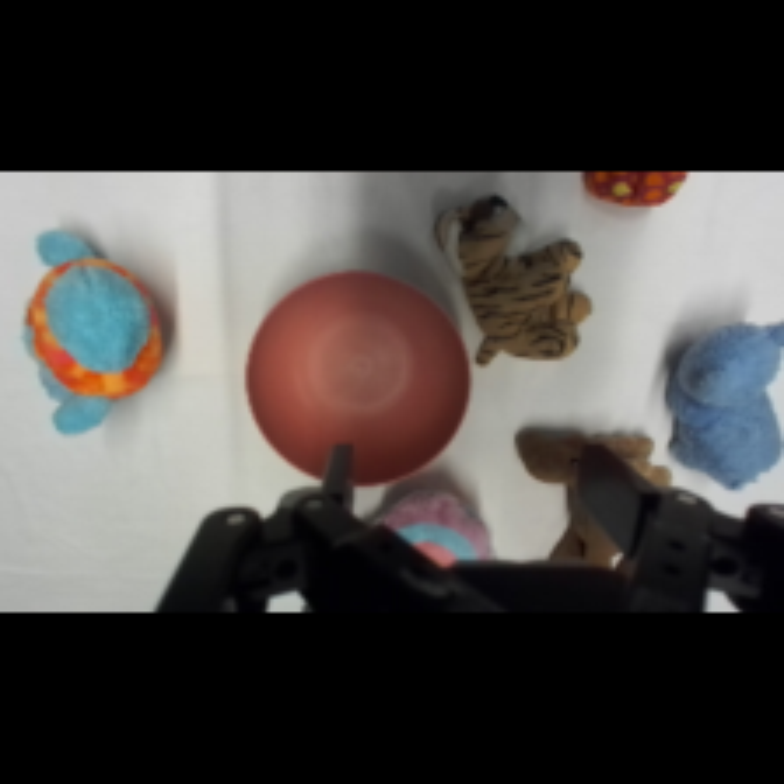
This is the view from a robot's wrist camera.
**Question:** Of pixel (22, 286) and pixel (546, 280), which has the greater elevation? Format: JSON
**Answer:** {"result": "pixel (546, 280)"}

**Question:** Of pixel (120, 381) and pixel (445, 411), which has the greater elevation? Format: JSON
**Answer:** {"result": "pixel (120, 381)"}

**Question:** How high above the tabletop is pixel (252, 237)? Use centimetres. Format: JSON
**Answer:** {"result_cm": 0.0}

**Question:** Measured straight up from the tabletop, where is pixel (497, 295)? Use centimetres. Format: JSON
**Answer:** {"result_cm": 5.2}

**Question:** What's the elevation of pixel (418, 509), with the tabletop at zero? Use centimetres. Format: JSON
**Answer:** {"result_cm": 5.7}

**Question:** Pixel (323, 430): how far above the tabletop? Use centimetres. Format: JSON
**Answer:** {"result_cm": 2.0}

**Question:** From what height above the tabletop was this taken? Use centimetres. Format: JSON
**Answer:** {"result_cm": 38.1}

